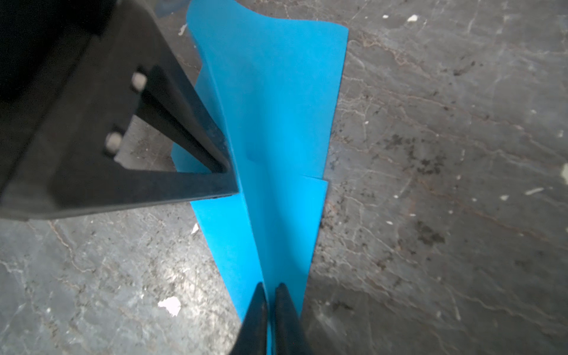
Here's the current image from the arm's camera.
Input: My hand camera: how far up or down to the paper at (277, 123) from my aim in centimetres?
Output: Up by 6.0 centimeters
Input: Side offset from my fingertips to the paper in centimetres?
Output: Right by 0.4 centimeters
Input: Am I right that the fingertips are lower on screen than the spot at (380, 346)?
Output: Nope
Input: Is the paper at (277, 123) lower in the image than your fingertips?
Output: Nope
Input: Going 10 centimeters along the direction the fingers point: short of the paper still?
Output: Nope
